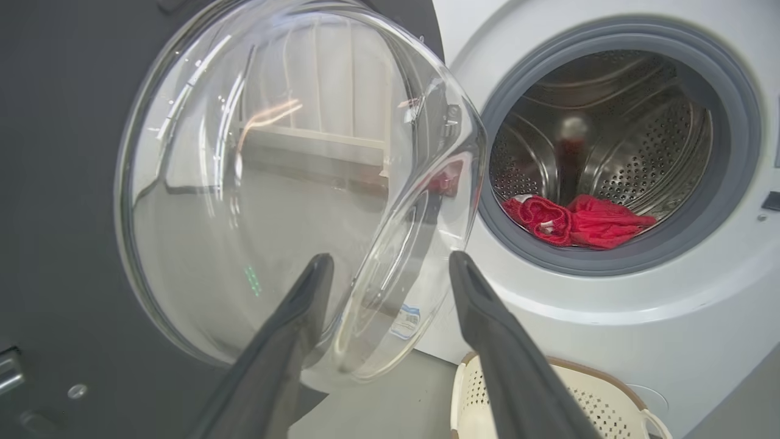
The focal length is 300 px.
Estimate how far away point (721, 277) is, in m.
0.382
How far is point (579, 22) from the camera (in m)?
0.338
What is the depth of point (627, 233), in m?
0.456
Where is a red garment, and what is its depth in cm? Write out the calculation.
Location: (605, 224)
Edges: (602, 248), (615, 203)
Size in the image = sqrt((615 - 602)^2 + (248 - 203)^2) = 47 px
Actual size ≈ 7.8 cm
Distance from the camera = focal length * actual size / size in the image = 300 * 7.8 / 47 = 49.8 cm
